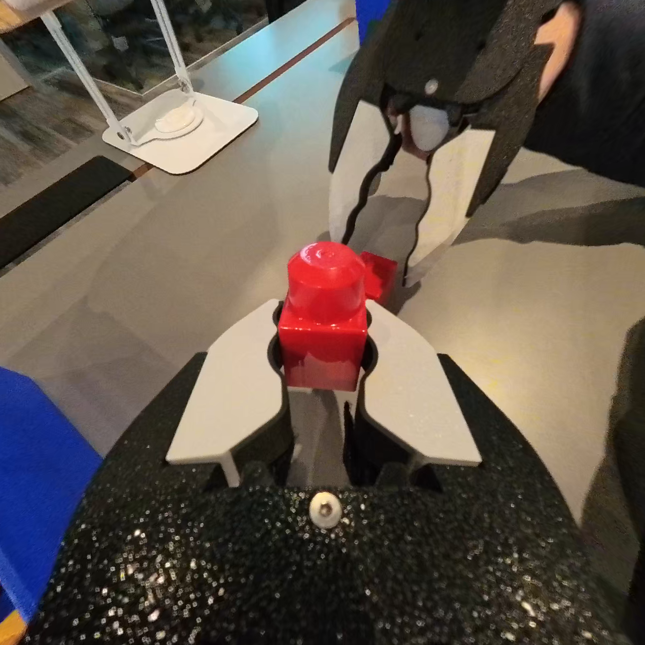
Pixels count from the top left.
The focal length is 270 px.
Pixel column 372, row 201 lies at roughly 30 centimetres from the camera.
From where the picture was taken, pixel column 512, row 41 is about 12 centimetres away.
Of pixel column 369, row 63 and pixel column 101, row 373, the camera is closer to pixel column 369, row 63.
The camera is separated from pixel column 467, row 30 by 12 centimetres.
